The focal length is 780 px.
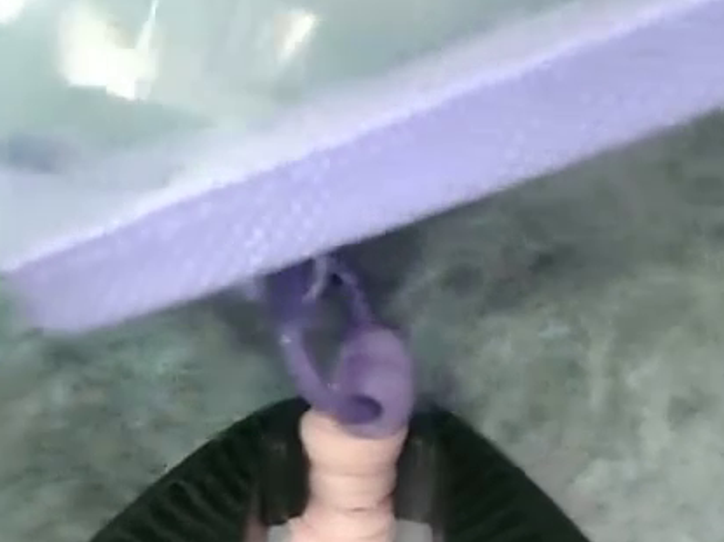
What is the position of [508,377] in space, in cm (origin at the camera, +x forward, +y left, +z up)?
(11.3, -2.1, -1.5)

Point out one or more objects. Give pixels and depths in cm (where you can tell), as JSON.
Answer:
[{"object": "beaded zip cord", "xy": [346, 532]}, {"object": "pouch", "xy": [438, 126], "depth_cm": 6.5}]

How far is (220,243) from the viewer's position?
0.234 feet

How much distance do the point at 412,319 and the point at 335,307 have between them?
0.036 ft

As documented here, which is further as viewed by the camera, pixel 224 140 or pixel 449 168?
pixel 224 140

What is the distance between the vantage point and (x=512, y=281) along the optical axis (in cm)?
10.6

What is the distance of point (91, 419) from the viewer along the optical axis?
11.7cm

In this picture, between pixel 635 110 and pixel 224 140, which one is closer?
pixel 635 110

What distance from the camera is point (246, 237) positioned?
7.1 cm

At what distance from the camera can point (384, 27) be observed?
9.1 cm

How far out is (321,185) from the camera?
68 millimetres

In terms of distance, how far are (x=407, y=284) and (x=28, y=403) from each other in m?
0.058

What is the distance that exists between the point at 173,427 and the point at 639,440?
7.0 centimetres

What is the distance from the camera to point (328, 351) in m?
0.108

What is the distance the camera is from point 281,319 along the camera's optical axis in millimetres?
102

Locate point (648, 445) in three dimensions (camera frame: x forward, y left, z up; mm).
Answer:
(119, -44, -27)

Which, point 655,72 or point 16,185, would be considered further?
point 16,185

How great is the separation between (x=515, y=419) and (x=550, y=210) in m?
0.034
